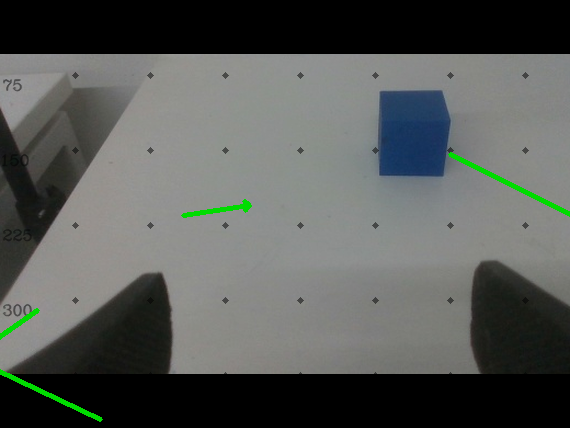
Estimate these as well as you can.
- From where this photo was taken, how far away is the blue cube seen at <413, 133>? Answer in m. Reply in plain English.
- Relative to the camera, the blue cube seen at <413, 133> sits at a depth of 0.356 m.
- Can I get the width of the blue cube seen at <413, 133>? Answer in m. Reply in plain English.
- The real width of the blue cube seen at <413, 133> is roughly 0.049 m.
